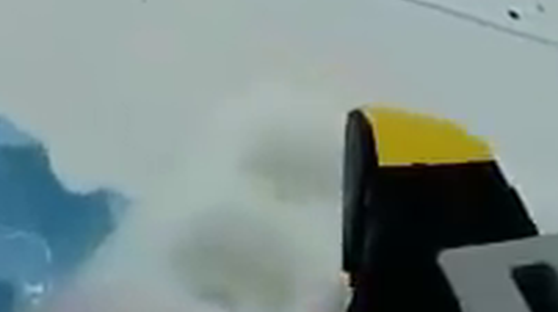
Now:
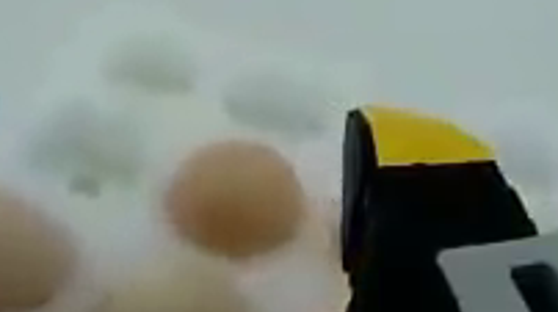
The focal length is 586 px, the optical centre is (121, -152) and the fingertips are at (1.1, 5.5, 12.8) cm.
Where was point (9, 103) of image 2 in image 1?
[110, 192]
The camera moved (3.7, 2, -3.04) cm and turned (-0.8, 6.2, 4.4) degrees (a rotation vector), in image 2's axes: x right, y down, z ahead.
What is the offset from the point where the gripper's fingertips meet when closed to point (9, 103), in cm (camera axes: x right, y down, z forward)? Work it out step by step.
In image 1: (110, 192)
Lens distortion: too large to triangulate
Depth by eye ≈ 19.5 cm
Right of the camera ≈ -4.1 cm
Down from the camera ≈ 9.2 cm
Offset = (right, down, depth) - fingertips = (-4.1, 9.2, 19.5) - (1.1, 5.5, 12.8) = (-5.2, 3.7, 6.7) cm
Would the fingertips close on that exact spot? no
